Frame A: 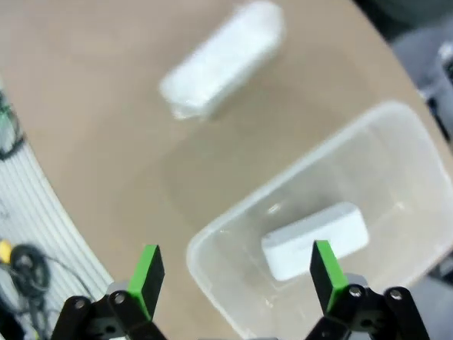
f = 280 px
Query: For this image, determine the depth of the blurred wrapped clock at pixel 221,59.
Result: 31.1 cm.
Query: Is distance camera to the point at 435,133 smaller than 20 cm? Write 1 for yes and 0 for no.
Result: 0
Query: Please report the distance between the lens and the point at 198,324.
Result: 42.8 cm.
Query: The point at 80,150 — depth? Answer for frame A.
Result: 42.2 cm.
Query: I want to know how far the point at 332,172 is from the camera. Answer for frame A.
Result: 38.8 cm.
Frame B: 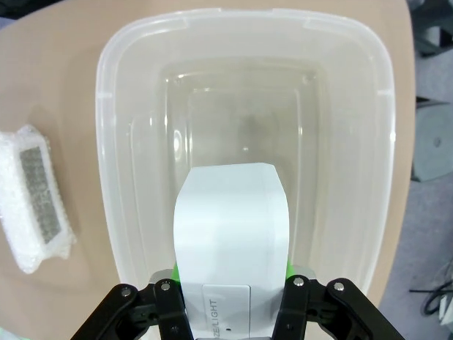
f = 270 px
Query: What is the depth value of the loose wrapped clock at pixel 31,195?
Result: 23.3 cm.
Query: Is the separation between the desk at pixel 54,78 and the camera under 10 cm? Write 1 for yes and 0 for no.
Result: 0
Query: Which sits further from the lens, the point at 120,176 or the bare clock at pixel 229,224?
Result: The point at 120,176.
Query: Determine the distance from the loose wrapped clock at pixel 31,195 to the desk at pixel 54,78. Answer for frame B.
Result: 13.9 cm.
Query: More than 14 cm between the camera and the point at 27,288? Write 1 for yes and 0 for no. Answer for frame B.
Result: 1
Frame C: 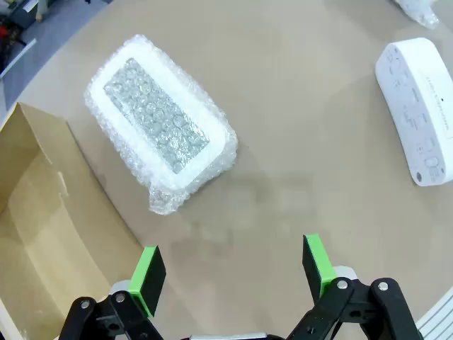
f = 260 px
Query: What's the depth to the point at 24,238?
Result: 28.6 cm.
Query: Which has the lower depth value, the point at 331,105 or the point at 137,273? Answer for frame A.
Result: The point at 137,273.
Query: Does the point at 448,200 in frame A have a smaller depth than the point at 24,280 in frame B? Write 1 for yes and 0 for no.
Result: 1
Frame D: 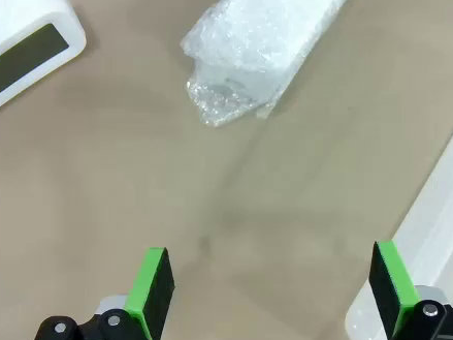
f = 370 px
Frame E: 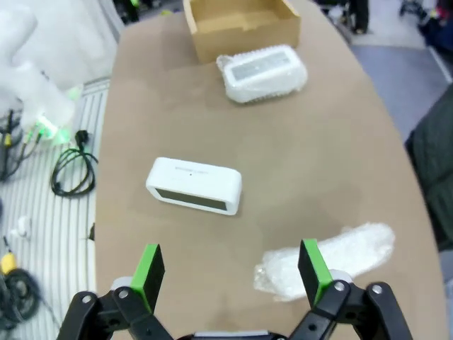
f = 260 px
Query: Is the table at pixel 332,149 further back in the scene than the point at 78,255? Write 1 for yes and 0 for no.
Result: 0
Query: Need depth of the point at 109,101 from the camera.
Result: 53.4 cm.
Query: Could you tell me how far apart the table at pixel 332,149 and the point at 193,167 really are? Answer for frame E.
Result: 25.0 cm.
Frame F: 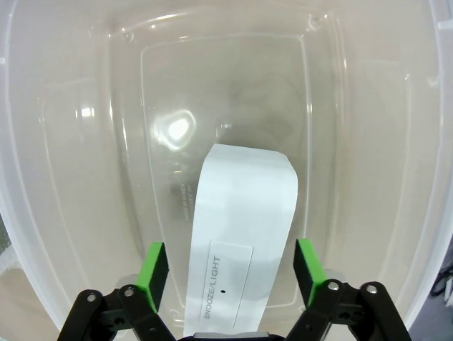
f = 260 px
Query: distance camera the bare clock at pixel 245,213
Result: 11.7 cm.
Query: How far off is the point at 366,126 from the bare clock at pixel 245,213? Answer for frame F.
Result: 10.4 cm.
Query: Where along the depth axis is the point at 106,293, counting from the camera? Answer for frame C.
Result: 25.7 cm.
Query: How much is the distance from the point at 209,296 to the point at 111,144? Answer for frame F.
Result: 12.9 cm.
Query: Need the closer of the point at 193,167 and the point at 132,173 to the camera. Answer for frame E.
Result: The point at 193,167.
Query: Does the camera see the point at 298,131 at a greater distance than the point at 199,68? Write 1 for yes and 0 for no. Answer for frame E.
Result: 0
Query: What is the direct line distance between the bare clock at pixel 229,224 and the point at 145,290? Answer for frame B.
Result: 5.1 cm.
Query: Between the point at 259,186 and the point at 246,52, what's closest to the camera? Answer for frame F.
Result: The point at 259,186.
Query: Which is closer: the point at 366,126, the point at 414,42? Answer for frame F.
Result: The point at 414,42.
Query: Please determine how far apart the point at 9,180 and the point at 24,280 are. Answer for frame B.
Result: 25.2 cm.
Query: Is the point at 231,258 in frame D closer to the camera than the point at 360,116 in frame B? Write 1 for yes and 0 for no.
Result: 0
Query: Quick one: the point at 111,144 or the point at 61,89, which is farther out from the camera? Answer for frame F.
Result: The point at 111,144.
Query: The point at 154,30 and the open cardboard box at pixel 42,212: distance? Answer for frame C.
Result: 28.6 cm.
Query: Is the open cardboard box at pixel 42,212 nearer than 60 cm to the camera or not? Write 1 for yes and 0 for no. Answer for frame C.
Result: 1
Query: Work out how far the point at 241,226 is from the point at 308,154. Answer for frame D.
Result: 7.1 cm.
